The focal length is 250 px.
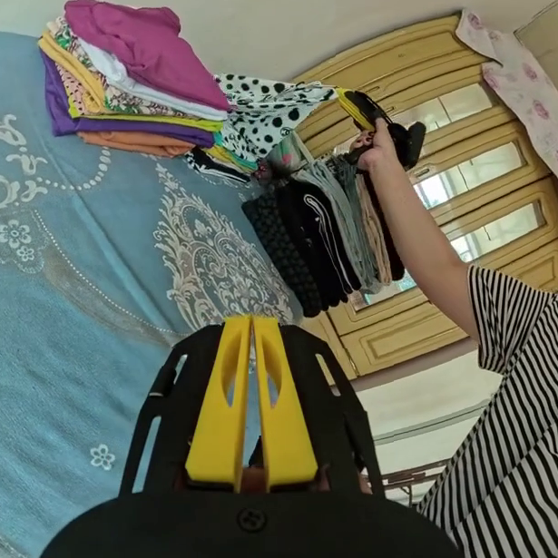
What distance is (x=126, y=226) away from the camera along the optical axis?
0.317m

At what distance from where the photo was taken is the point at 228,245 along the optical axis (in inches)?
20.87

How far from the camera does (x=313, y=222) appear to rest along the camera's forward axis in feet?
2.364

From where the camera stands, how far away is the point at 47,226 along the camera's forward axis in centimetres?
21.9

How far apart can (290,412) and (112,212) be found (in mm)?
356

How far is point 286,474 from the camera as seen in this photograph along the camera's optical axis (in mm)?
54

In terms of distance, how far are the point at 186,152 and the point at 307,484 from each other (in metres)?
0.643

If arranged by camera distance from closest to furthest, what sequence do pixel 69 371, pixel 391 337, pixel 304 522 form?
pixel 304 522, pixel 69 371, pixel 391 337

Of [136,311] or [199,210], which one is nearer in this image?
[136,311]

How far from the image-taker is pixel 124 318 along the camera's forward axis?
261mm

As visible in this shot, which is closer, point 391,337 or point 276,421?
point 276,421

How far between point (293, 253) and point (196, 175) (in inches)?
12.90

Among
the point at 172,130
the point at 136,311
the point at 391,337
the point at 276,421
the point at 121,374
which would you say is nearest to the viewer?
the point at 276,421

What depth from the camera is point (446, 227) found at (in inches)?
50.34

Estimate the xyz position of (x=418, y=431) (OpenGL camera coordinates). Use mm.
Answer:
(1181, -1166, -1650)

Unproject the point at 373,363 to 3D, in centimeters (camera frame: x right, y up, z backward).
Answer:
(67.6, -56.7, -166.2)

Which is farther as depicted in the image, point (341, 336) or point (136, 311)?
point (341, 336)

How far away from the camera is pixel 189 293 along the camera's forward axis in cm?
36.3

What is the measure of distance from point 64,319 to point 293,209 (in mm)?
614

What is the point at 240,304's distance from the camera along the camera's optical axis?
0.457 metres

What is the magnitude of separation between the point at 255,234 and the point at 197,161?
0.791 ft

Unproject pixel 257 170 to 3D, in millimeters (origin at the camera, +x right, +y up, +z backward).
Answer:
(-69, 381, -856)

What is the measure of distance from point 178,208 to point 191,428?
1.422 feet
